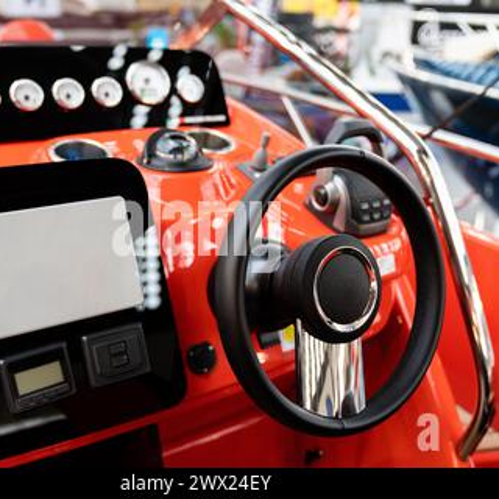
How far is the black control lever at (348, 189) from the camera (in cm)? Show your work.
Edges: (350, 117), (350, 234)
Physical size ≈ 20.7 cm
Size in the image = 234 − 117 = 117 px
Focal length ≈ 550 px
Depth = focal length × physical size / size in the image = 550 × 20.7 / 117 = 97.3 cm
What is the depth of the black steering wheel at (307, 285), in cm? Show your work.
Edges: (327, 146), (327, 436)
Physical size ≈ 34.2 cm
Size in the image = 436 − 146 = 290 px
Depth = focal length × physical size / size in the image = 550 × 34.2 / 290 = 64.9 cm
